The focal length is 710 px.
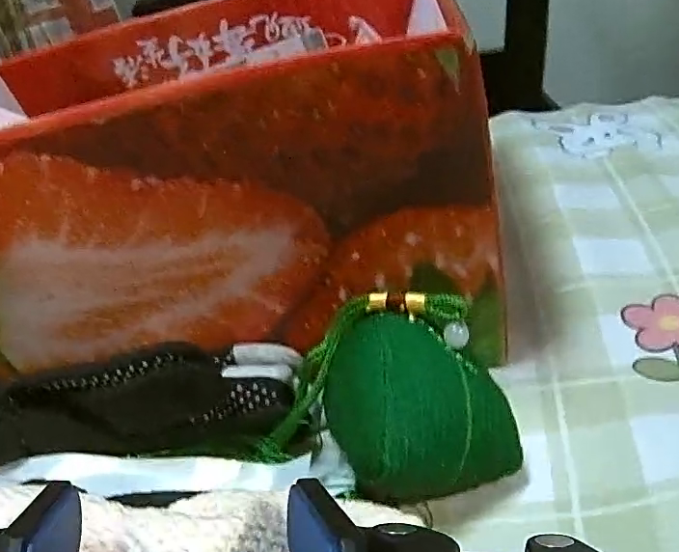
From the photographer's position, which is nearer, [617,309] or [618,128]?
[617,309]

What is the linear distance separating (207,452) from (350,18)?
0.942 ft

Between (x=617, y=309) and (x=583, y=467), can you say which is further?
(x=617, y=309)

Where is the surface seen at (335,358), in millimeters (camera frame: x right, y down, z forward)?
(-1, 26, 233)

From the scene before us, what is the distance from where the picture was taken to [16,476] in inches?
10.25

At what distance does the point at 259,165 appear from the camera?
0.240m

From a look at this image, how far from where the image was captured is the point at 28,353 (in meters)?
0.293

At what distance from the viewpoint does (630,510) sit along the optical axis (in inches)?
7.95

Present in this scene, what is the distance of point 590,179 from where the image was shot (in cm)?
39.9

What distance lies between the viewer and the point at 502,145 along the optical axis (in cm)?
46.5

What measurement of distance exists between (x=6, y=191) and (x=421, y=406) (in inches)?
6.76

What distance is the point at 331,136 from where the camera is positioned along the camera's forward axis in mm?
233

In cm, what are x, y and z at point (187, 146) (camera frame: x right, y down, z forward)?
(-5.0, -4.4, 23.7)

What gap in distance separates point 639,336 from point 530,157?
0.192 meters

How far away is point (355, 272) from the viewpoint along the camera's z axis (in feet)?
0.850

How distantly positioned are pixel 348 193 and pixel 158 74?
10.29 inches

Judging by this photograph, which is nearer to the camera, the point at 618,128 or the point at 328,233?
the point at 328,233

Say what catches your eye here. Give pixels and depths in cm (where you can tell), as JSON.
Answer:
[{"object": "red strawberry box", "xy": [176, 211], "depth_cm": 25.1}, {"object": "black mesh garment", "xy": [72, 413]}, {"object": "tassel", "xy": [420, 413], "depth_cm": 20.2}]
